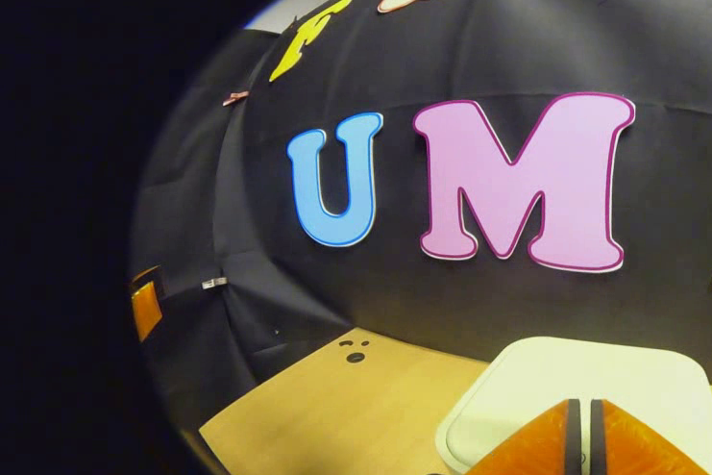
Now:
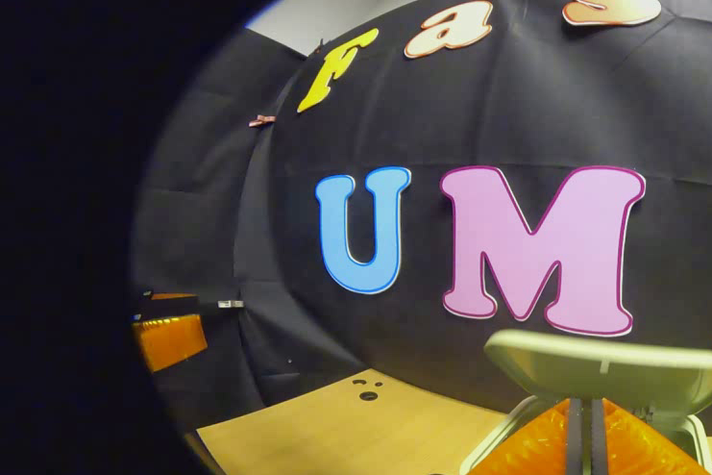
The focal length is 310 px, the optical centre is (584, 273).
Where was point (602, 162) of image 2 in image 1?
[588, 89]
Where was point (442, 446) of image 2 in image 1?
[428, 405]
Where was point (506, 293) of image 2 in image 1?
[487, 230]
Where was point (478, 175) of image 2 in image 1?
[453, 110]
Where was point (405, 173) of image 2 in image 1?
[377, 117]
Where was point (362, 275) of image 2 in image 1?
[338, 227]
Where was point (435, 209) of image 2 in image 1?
[410, 148]
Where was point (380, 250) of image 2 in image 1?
[354, 199]
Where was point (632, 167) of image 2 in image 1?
[621, 94]
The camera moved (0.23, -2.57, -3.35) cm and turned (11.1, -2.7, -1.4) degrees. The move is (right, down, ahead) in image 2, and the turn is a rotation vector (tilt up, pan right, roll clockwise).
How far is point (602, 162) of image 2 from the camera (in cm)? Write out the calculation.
Same point in image 1: (588, 89)
Lens distortion: too large to triangulate
Estimated depth ≈ 43.3 cm
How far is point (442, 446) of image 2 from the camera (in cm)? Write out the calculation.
Same point in image 1: (428, 405)
Lens distortion: too large to triangulate
Estimated depth ≈ 49.4 cm
